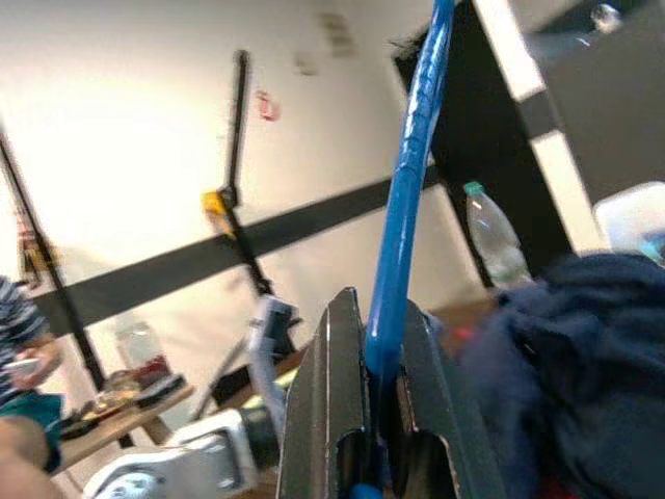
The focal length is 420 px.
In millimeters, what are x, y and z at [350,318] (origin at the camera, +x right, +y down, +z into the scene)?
(4, 15, 85)

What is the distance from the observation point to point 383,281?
0.077m

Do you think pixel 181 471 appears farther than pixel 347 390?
Yes

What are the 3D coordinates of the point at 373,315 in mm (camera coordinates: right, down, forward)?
(8, 13, 76)

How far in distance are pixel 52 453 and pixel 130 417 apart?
22.1 centimetres

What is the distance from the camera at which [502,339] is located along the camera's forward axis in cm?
43.7

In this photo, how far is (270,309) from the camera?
360 mm

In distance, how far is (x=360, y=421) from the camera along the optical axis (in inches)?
2.52

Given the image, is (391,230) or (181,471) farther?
(181,471)

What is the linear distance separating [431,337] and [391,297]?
14 mm

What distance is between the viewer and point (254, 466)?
300mm

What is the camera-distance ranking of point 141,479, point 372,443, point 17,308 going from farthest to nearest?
point 17,308 > point 141,479 > point 372,443

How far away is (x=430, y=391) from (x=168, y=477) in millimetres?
279

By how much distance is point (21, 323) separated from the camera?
1.139 meters

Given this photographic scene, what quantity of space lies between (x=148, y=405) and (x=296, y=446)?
144.9 cm

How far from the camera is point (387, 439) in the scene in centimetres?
7.2

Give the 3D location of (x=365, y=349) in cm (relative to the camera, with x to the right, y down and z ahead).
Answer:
(0.6, 1.9, 7.6)

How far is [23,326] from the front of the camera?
1139 mm

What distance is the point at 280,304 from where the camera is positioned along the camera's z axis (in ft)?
1.204

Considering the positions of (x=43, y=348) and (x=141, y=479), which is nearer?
(x=141, y=479)

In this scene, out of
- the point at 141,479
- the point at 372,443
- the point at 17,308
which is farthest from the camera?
the point at 17,308

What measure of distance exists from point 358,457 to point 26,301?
141.0 centimetres
